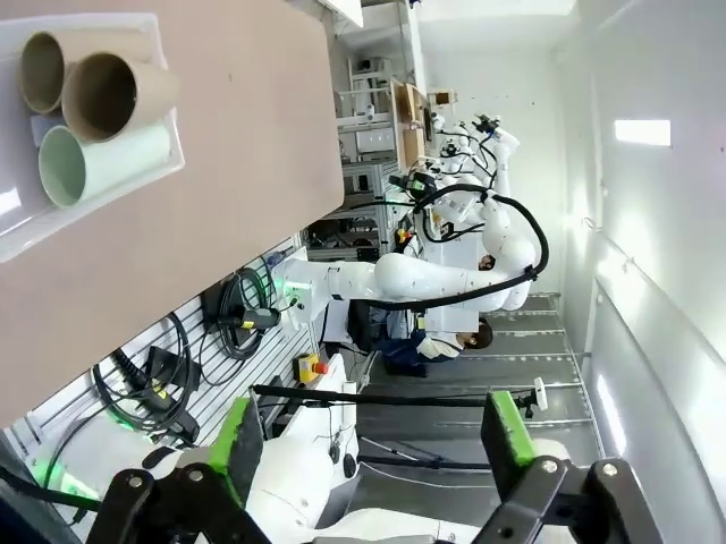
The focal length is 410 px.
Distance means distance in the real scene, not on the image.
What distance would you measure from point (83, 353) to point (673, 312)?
301.5 cm

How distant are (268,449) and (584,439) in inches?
153.63

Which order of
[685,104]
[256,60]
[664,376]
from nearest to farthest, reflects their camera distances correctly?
[256,60]
[685,104]
[664,376]

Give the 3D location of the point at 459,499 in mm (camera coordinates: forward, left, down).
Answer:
(2940, -794, 1798)

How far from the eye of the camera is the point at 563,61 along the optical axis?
4.25 metres

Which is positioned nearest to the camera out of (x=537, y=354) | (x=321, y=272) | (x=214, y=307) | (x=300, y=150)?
(x=214, y=307)

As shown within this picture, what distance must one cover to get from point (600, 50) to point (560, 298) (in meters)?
3.41

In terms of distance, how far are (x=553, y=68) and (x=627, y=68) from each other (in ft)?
7.28

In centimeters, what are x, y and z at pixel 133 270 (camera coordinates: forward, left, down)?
(48.9, 30.4, -1.0)

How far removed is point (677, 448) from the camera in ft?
6.28

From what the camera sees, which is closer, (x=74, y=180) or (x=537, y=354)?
(x=74, y=180)

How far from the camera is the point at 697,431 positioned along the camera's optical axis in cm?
171.3

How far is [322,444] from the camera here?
1.29 metres

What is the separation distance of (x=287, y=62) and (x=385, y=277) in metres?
0.60

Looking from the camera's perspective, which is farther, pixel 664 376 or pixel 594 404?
pixel 594 404

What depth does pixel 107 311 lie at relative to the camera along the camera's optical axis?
1.459ft

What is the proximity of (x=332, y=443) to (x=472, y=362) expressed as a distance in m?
3.53

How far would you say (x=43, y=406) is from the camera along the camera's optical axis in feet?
1.47

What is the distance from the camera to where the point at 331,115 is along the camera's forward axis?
46.08 inches

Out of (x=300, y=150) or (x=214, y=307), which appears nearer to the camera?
(x=214, y=307)

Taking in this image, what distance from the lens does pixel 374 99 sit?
4.37 metres

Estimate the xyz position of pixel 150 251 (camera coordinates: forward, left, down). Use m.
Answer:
(0.520, 0.294, -0.037)

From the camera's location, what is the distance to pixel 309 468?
470mm
